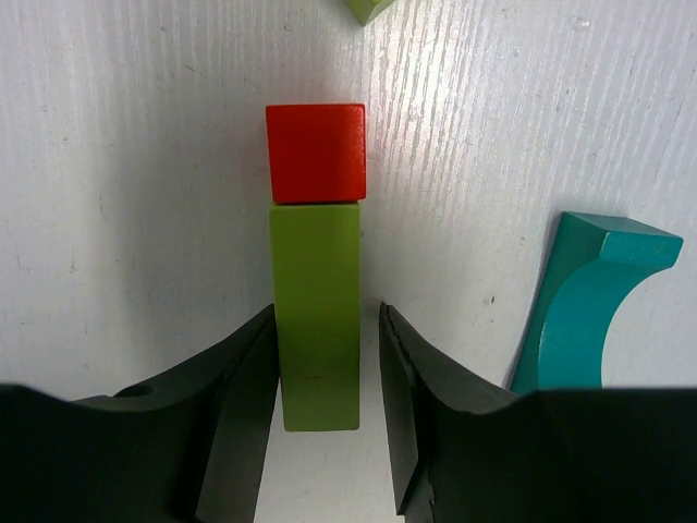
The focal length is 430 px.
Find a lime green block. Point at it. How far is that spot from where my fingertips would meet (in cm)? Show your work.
Where the fingertips would meet: pixel (330, 315), depth ~ 14.9 cm
Lime green block: pixel (316, 239), depth ~ 11.5 cm
Ahead = object depth - fingertip depth = 11.5 - 14.9 = -3.4 cm
Right of the fingertips ~ -0.2 cm
Down from the fingertips ~ -2.4 cm
Distance = sqrt(ahead**2 + right**2 + down**2) = sqrt((-3.4)**2 + (-0.2)**2 + (-2.4)**2) = 4.2 cm
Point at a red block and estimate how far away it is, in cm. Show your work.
Position in the image: (316, 141)
Edges: (315, 104), (318, 202)
Size in the image = sqrt((318 - 315)**2 + (202 - 104)**2) = 98 px
True size ~ 2.4 cm
Depth = focal length * true size / size in the image = 430 * 2.4 / 98 = 10.5 cm
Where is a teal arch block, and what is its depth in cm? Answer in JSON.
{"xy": [603, 255], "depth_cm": 12.3}
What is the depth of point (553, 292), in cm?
14.3
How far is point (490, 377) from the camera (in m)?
0.164
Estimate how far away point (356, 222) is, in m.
0.115
